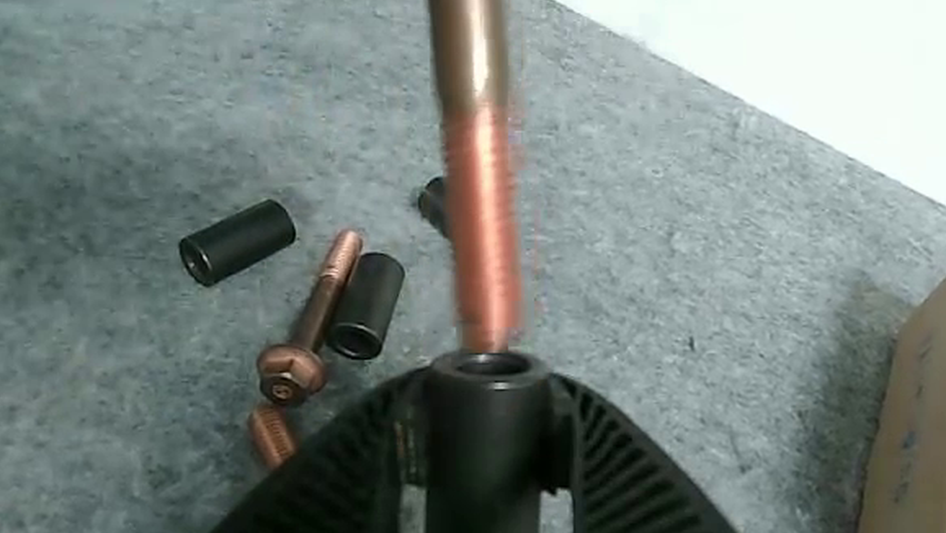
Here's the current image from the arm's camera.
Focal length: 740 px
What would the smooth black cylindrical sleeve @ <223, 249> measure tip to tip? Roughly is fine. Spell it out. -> four centimetres
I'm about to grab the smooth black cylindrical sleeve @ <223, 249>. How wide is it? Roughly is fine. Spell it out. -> two centimetres
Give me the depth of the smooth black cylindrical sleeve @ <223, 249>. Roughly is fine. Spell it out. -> twenty-four centimetres
